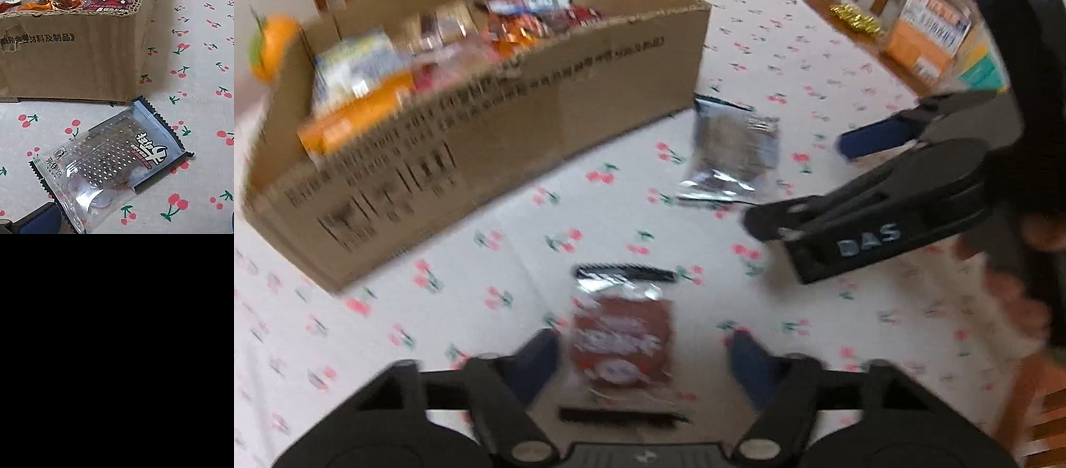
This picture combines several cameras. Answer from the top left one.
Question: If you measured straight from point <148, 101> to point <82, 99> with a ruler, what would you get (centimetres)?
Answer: Roughly 4.8 centimetres

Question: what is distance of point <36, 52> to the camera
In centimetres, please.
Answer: Roughly 16.4 centimetres

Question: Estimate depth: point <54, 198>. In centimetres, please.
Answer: Roughly 15.5 centimetres

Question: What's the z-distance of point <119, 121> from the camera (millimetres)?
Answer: Roughly 186 millimetres

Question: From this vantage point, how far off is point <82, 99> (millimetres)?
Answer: Roughly 196 millimetres

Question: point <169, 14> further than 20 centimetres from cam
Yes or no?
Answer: Yes

